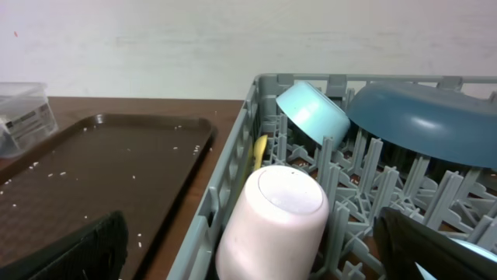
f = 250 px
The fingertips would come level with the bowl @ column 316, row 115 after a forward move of 24.2 centimetres.
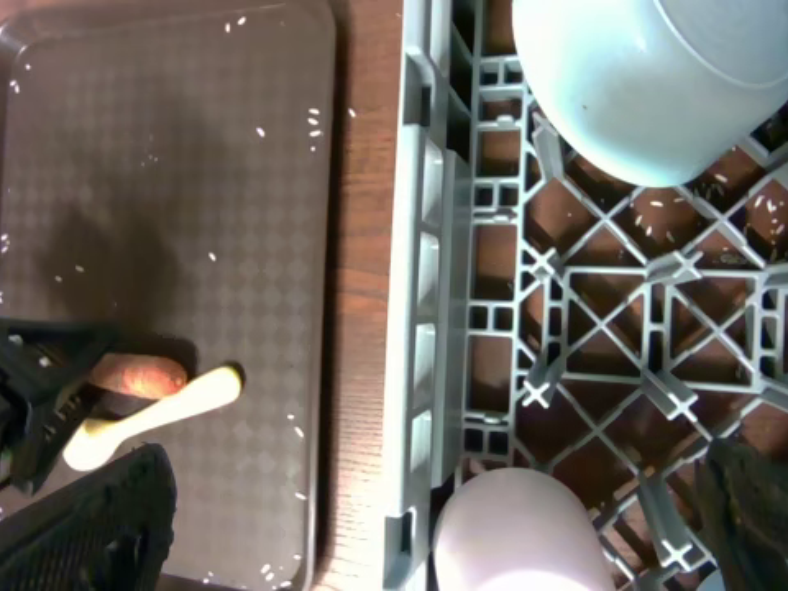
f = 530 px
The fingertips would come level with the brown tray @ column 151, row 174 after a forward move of 29.8 centimetres.
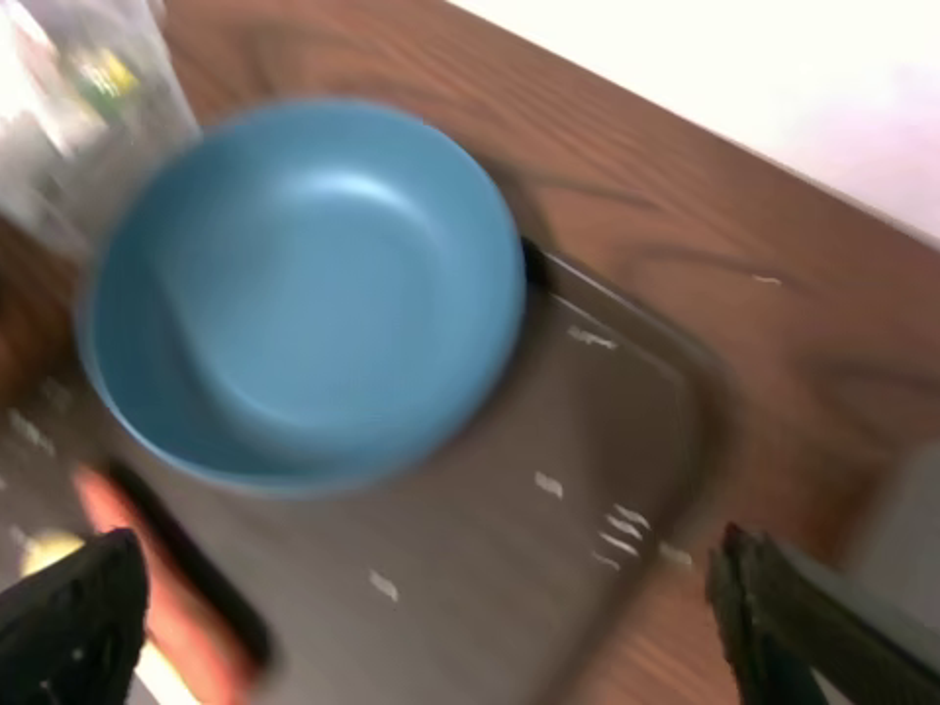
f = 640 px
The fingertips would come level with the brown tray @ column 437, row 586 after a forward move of 14.2 centimetres.
